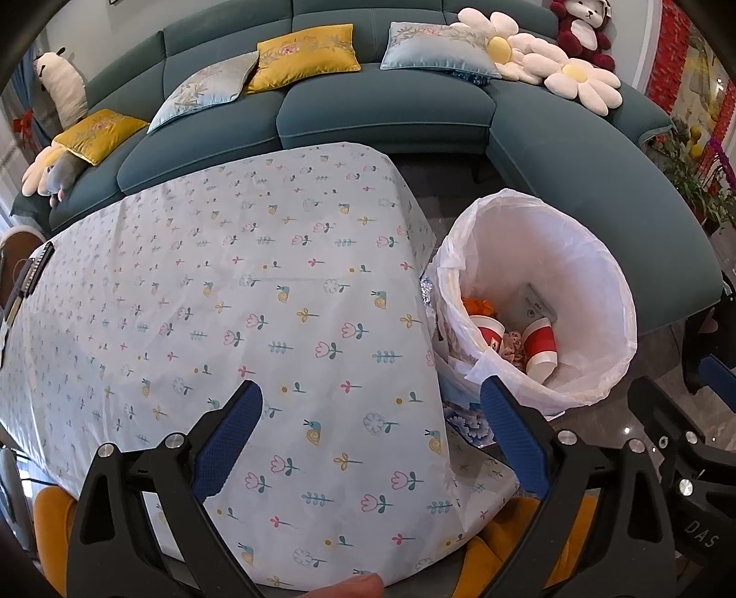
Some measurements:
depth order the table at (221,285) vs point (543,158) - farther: Point (543,158)
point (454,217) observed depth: 94.0 centimeters
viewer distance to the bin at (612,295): 25.4 centimeters
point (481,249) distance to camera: 34.7 centimeters
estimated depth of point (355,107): 70.1 centimeters
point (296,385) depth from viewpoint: 22.8 centimeters
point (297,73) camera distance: 73.7 centimeters
